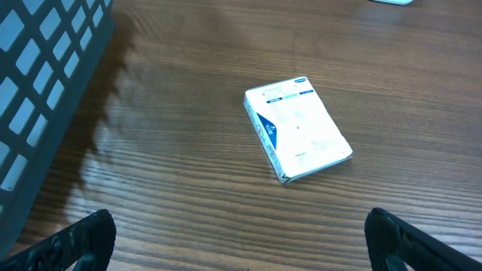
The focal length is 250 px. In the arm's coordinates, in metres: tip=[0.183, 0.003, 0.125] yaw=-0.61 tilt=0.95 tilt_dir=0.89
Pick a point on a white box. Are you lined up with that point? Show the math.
White box: pixel (305, 144)
Where the gripper would land if lowered vertically: (224, 247)
Error right in the picture ≈ 0.077 m
Error up in the picture ≈ 0.097 m
Picture right, in the arm's axes = (cos(yaw), sin(yaw)) = (cos(-0.61), sin(-0.61)) = (0.820, -0.573)
Picture up, in the arm's axes = (-sin(yaw), cos(yaw)) = (0.573, 0.820)
Move = error right × picture right + error up × picture up = 0.077 × (0.820, -0.573) + 0.097 × (0.573, 0.820) = (0.119, 0.035) m
Target = tip + move = (0.183, 0.003) + (0.119, 0.035) = (0.302, 0.038) m
Distance to move = √(0.119² + 0.035²) = 0.124 m
Lined up (within 0.02 m)? 0.124 ≥ 0.02, so no
